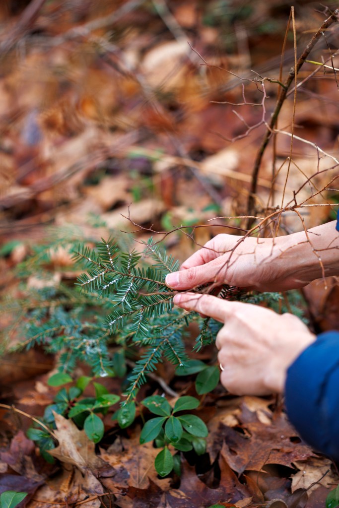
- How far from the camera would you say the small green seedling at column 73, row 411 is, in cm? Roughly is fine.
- The small green seedling at column 73, row 411 sits about 62 cm away.
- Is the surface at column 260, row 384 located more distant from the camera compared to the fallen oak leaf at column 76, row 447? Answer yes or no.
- No
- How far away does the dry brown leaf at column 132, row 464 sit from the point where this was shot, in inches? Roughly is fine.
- About 24 in.
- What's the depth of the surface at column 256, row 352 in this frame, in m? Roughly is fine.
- Roughly 0.45 m.
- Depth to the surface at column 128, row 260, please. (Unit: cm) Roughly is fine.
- The camera is 55 cm from the surface at column 128, row 260.
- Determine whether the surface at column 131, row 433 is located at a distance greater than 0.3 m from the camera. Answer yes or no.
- Yes
